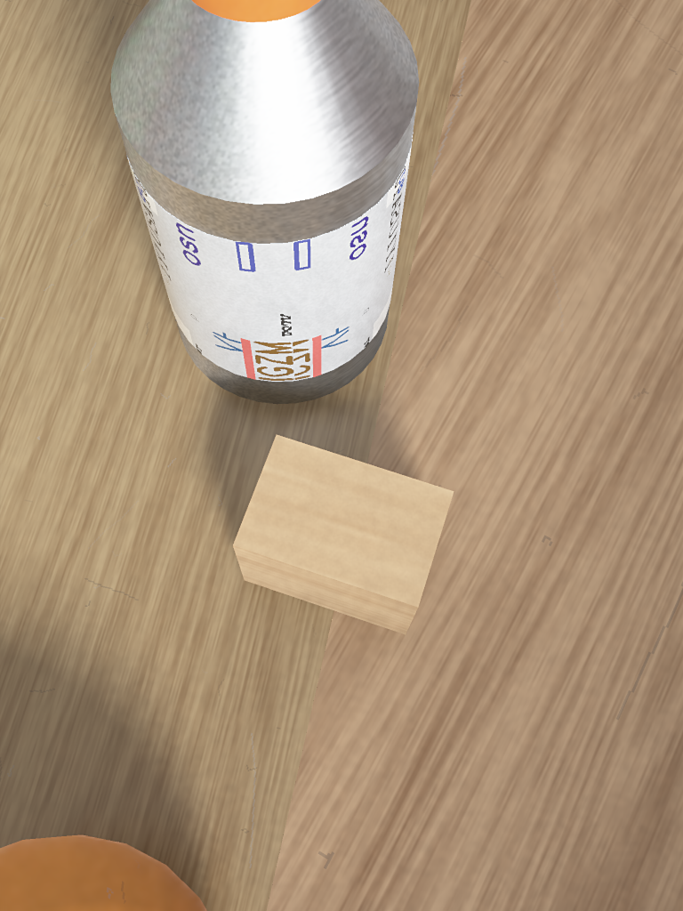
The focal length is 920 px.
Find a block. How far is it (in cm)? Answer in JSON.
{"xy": [341, 534], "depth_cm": 21.7}
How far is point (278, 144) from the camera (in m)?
0.174
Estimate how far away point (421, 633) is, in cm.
24.4
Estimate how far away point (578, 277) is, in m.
0.285
